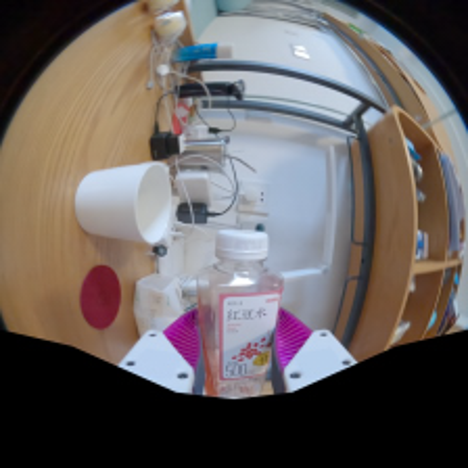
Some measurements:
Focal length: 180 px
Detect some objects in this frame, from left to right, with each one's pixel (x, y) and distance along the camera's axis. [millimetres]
dark red round coaster: [101, 295], 173 mm
white plastic cup: [130, 201], 119 mm
black power adapter: [164, 145], 269 mm
white power adapter: [195, 184], 355 mm
white power adapter: [195, 132], 385 mm
black power adapter: [199, 209], 374 mm

